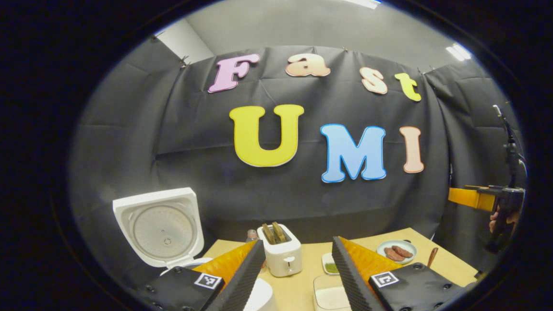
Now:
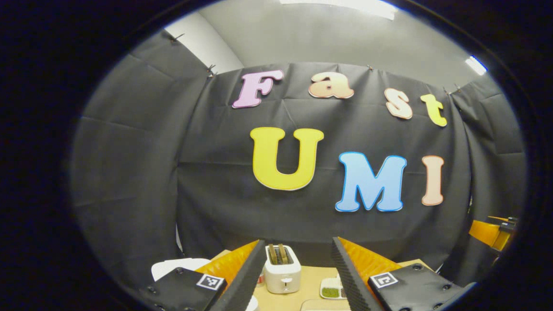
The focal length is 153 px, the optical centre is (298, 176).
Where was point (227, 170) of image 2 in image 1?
[206, 155]
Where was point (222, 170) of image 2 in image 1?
[201, 156]
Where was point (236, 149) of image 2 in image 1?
[216, 132]
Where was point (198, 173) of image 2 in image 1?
[179, 162]
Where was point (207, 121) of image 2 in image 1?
[181, 112]
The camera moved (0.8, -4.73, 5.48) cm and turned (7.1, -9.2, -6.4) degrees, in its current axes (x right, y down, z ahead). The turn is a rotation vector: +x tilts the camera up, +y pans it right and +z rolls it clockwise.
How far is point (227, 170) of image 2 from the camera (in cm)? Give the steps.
Same point in image 1: (206, 155)
Lens distortion: too large to triangulate
Depth by eye ~ 71.0 cm
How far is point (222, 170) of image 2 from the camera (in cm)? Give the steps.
Same point in image 1: (201, 156)
Lens distortion: too large to triangulate
Depth by eye ~ 71.3 cm
